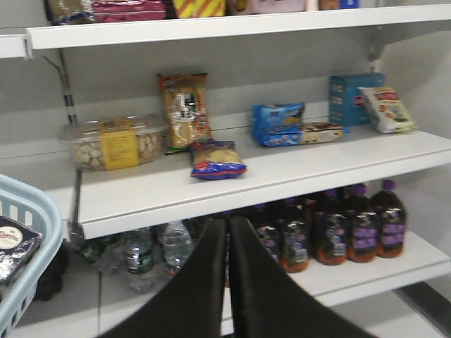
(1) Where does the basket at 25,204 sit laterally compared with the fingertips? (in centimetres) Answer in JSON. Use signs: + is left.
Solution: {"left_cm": 20.3}
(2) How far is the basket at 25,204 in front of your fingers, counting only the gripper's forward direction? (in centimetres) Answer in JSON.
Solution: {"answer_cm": 22.1}
